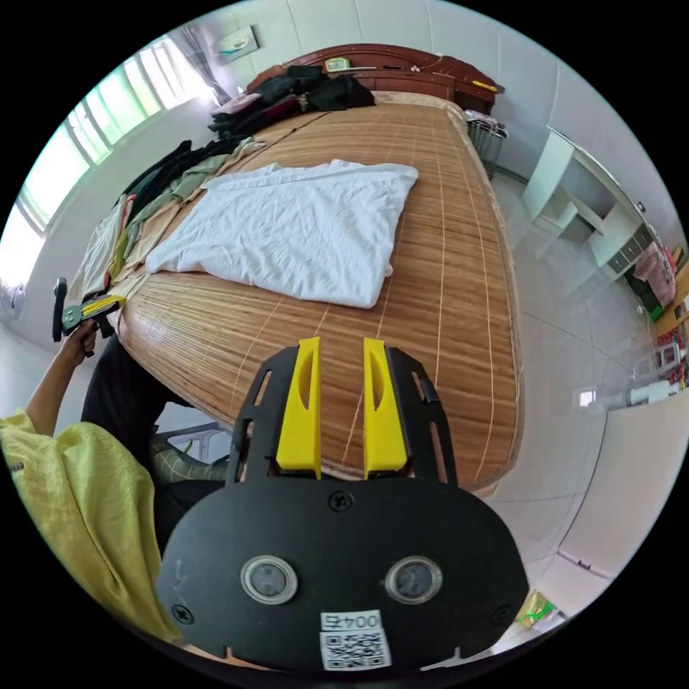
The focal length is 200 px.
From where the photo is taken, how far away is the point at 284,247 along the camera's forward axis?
0.286 meters

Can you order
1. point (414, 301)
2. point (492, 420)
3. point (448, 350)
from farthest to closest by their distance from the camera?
point (414, 301), point (448, 350), point (492, 420)

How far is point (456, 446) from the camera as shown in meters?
0.164

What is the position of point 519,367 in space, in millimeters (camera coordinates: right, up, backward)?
(209, -21, -188)

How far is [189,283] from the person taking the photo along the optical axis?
29.4 centimetres

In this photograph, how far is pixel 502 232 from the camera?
0.895 ft

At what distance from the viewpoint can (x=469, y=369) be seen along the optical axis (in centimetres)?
19.3

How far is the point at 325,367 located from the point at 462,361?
15.0 cm

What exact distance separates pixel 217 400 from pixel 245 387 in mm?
46

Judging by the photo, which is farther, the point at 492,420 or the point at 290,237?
the point at 290,237

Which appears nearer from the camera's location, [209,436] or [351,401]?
[351,401]

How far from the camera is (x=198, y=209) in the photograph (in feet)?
1.259

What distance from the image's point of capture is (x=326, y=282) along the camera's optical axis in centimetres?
24.0

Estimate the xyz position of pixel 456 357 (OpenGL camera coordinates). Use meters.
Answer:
(0.121, -0.008, -0.202)

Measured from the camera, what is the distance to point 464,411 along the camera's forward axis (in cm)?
17.4

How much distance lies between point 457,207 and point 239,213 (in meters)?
0.462

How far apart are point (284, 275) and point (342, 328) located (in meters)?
0.114

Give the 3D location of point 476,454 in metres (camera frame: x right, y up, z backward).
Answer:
(0.130, -0.105, -0.158)

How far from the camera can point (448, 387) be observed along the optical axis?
187 millimetres

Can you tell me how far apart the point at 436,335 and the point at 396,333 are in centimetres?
4.8

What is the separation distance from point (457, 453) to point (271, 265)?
13.09 inches

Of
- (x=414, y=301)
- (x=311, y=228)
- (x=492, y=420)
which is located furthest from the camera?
(x=311, y=228)

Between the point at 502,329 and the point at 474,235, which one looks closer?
the point at 502,329
